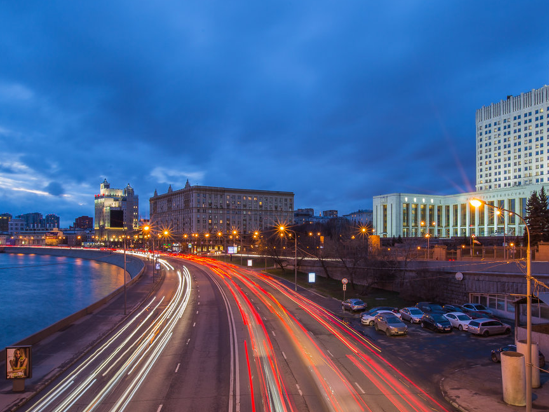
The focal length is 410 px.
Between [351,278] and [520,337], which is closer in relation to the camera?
[520,337]

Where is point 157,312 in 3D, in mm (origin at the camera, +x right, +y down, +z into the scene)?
(-10894, 10086, 39826)

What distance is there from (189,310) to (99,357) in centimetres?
1600

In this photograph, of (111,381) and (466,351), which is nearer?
(111,381)

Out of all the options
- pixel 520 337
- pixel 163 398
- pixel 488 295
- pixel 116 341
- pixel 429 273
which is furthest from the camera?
pixel 429 273

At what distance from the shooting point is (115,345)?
2678cm

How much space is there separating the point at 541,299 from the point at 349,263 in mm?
38526

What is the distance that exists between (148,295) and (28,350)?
3272cm

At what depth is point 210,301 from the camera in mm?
44816

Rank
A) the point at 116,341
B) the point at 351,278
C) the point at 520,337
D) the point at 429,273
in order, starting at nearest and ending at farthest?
the point at 520,337, the point at 116,341, the point at 429,273, the point at 351,278

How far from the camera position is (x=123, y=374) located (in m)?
20.5

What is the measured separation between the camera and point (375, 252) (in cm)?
5220

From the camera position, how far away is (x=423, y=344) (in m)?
25.2

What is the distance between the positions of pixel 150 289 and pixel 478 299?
4090 cm

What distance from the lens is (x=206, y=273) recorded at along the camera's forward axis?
77596mm

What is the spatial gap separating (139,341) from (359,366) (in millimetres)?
14815

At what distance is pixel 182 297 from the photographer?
4863 cm

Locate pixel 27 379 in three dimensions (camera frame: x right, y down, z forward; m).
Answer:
(-11.18, 7.95, 19.90)

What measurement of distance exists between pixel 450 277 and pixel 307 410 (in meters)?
29.4

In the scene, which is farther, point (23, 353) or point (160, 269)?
point (160, 269)

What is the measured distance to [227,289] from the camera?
54.9 m

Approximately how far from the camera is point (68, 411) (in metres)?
16.1

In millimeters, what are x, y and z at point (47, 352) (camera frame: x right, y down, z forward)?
(-13021, 8519, 25103)
